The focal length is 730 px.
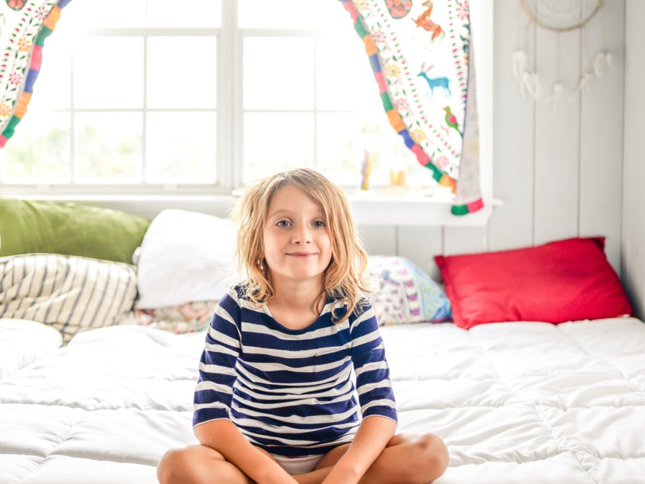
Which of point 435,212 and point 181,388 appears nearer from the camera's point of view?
point 181,388

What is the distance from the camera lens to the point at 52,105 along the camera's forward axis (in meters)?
3.21

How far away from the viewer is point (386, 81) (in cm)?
291

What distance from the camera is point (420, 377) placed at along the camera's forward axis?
1.99 meters

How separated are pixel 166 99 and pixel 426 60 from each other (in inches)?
44.6

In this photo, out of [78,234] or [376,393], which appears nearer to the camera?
[376,393]

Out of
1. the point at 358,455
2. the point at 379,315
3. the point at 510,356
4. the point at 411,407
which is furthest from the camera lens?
the point at 379,315

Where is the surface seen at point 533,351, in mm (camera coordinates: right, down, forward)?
(644, 335, 2231)

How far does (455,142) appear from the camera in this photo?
293 centimetres

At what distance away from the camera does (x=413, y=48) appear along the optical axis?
9.53ft

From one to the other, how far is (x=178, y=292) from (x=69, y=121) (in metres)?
1.12

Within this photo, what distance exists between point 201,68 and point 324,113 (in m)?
0.57

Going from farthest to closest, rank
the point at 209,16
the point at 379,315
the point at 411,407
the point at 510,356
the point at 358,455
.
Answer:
the point at 209,16 → the point at 379,315 → the point at 510,356 → the point at 411,407 → the point at 358,455

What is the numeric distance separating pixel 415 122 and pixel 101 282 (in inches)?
53.1

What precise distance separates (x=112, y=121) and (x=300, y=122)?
32.6 inches

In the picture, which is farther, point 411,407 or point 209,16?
point 209,16

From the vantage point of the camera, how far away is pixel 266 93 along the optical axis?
317 centimetres

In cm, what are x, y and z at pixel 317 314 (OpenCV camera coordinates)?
(-1, 14, 144)

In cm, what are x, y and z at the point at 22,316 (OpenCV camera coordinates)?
(-103, 26, 252)

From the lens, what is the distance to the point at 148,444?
150 centimetres

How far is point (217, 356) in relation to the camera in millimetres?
1376

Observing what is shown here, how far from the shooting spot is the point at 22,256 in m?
2.66

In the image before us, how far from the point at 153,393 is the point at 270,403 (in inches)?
20.7
